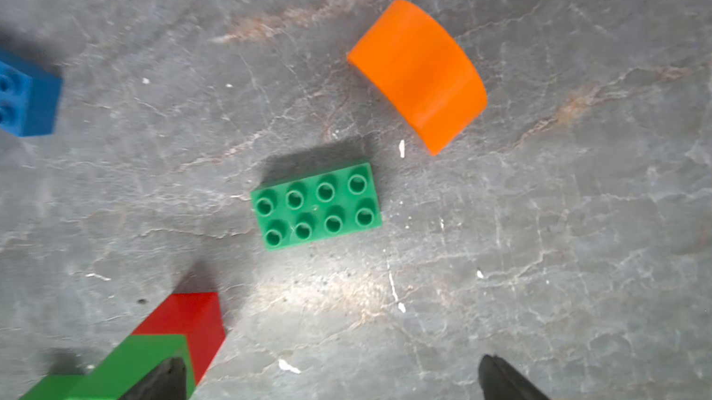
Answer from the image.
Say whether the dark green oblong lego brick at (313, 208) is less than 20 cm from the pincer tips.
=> Yes.
